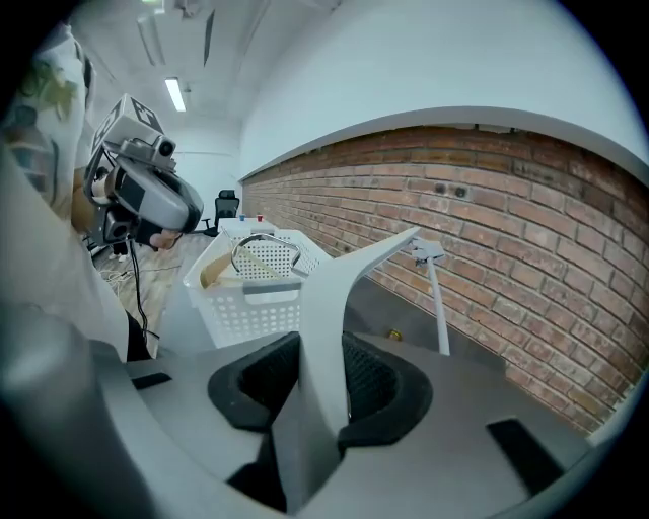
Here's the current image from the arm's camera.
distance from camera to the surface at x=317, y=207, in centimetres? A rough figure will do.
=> 101 centimetres
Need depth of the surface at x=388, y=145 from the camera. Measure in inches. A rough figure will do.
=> 22 inches
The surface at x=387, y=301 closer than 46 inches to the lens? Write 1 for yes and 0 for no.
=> 1
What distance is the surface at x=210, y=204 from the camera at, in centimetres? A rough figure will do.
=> 322 centimetres
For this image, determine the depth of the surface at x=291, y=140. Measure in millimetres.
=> 962 millimetres
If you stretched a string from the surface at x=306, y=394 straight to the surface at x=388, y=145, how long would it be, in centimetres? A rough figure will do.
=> 80 centimetres
